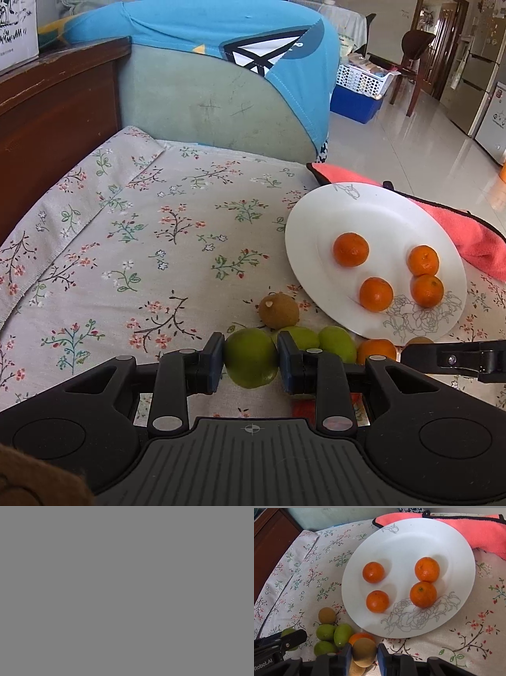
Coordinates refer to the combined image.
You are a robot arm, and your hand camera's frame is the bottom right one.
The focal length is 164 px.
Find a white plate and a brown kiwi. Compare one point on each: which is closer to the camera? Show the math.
White plate: pixel (453, 553), depth: about 19.2 cm
Brown kiwi: pixel (364, 652), depth: about 13.5 cm
Depths: 13.5 < 19.2
Closer to the camera: brown kiwi
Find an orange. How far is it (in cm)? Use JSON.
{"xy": [423, 594], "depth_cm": 17.5}
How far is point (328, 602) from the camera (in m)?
0.285
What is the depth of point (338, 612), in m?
0.261
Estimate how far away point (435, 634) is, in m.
0.178
